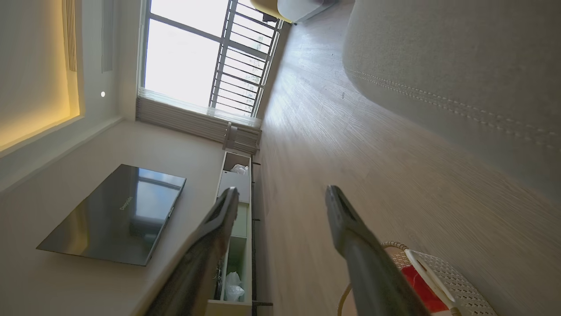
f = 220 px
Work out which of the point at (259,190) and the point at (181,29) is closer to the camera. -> That's the point at (259,190).
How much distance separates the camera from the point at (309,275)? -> The depth is 1.03 metres.
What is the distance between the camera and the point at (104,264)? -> Looks like 1.49 metres.
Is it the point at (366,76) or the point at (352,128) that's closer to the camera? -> It looks like the point at (366,76) is nearer.
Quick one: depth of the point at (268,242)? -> That's 1.77 metres.
